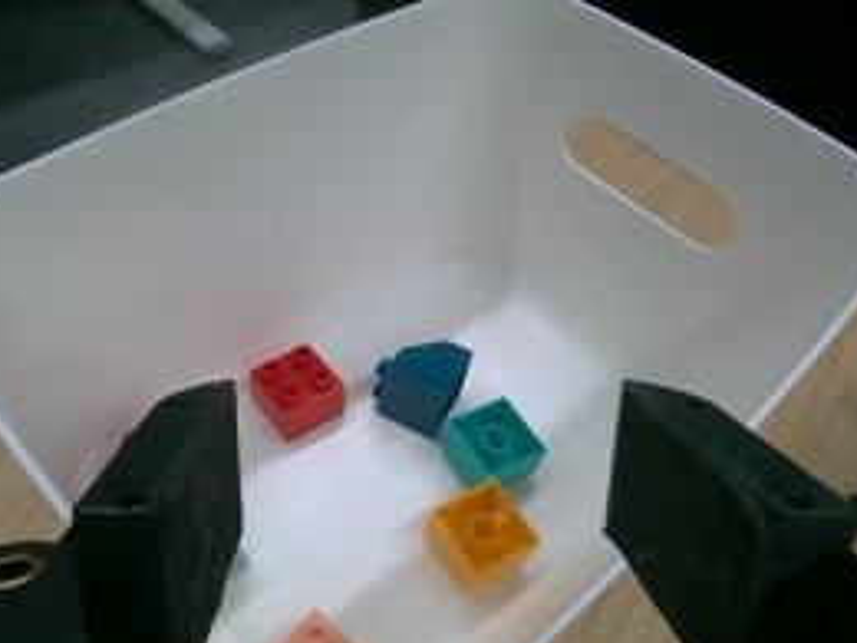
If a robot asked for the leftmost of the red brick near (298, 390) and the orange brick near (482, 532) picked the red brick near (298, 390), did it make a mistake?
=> No
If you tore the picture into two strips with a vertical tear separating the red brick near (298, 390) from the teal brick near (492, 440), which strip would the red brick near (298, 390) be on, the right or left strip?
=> Left
